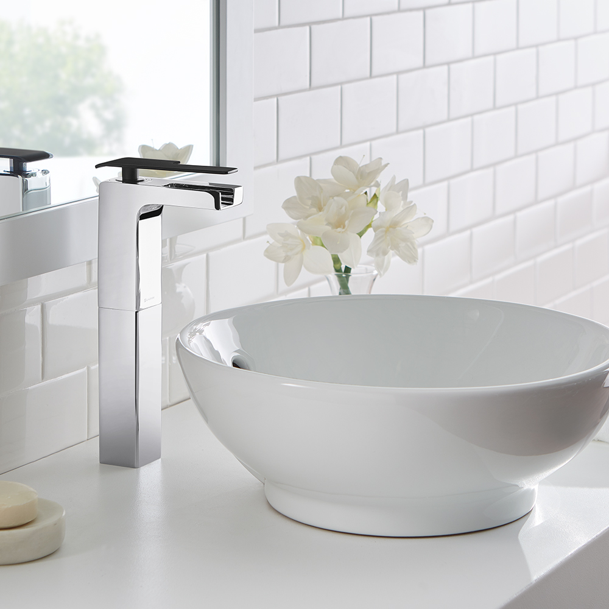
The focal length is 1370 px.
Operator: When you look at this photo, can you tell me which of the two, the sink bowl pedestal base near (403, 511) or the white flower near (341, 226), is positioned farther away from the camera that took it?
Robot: The white flower is the more distant one.
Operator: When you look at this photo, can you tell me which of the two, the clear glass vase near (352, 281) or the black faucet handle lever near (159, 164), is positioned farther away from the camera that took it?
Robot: The clear glass vase is the more distant one.
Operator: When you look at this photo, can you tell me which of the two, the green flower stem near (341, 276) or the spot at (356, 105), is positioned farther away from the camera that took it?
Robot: The spot at (356, 105) is the more distant one.
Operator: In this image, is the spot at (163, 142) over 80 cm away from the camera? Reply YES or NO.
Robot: YES
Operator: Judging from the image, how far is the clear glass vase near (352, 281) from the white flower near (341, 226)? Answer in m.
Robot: Around 0.101 m, point to point.
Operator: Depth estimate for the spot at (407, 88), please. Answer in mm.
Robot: Approximately 2019 mm.
